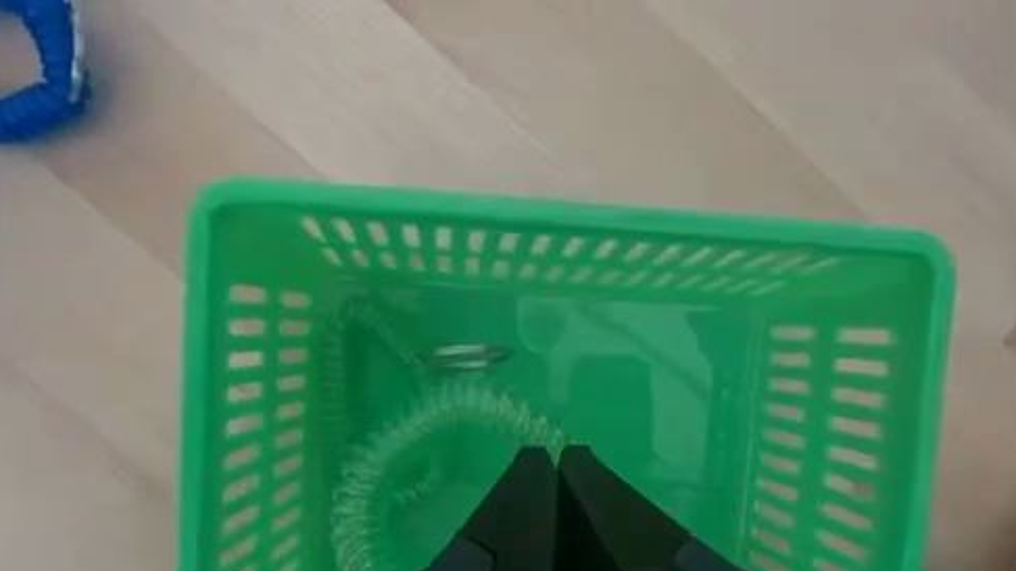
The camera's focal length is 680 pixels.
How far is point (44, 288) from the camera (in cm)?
18.2
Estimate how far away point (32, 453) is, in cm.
18.4
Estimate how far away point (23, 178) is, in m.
0.181
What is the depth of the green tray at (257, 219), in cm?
13.6
